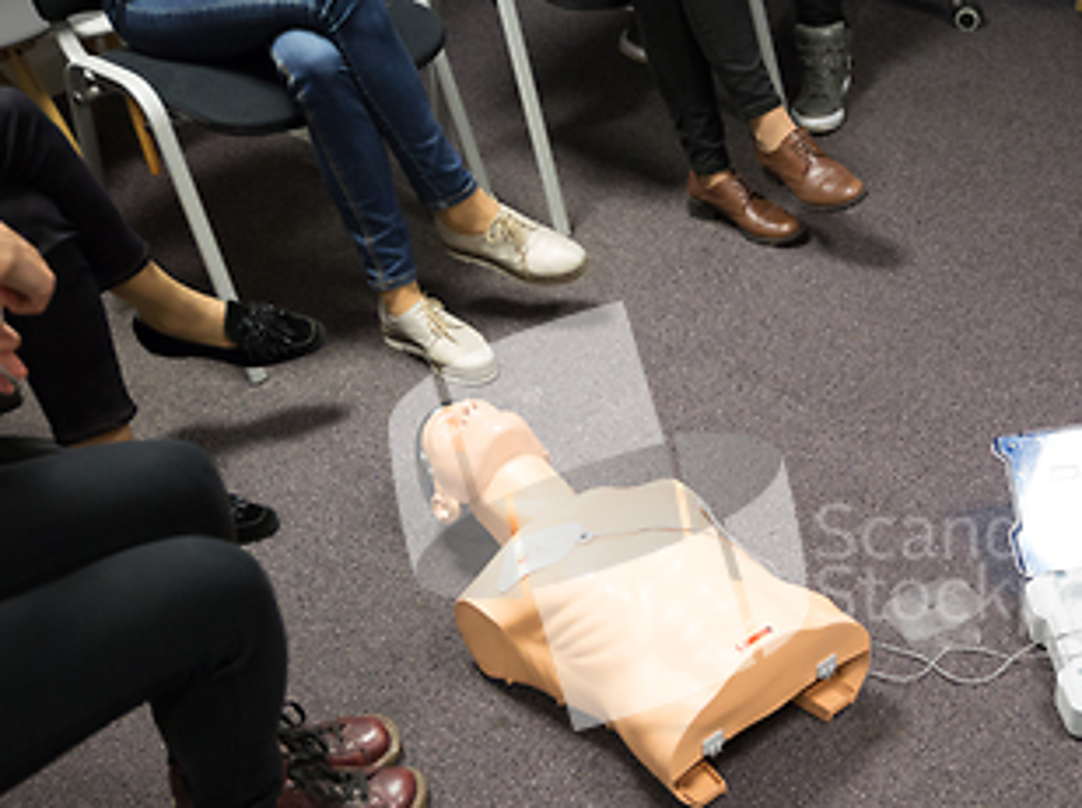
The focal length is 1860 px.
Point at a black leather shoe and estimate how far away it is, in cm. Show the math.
Location: (246, 337)
Opposite edges: (138, 341), (323, 334)
Apparent size = sqrt((323 - 138)**2 + (341 - 334)**2) = 185 px
Real size ~ 25.4 cm
Depth = focal length * real size / apparent size = 1860 * 25.4 / 185 = 255.4 cm
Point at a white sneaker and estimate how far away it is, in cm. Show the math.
Location: (519, 250)
Opposite edges: (439, 232), (583, 260)
Apparent size = sqrt((583 - 439)**2 + (260 - 232)**2) = 147 px
Real size ~ 21.3 cm
Depth = focal length * real size / apparent size = 1860 * 21.3 / 147 = 269.5 cm
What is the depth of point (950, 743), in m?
2.086
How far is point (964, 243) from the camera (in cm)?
281.8
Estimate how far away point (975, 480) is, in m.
2.400
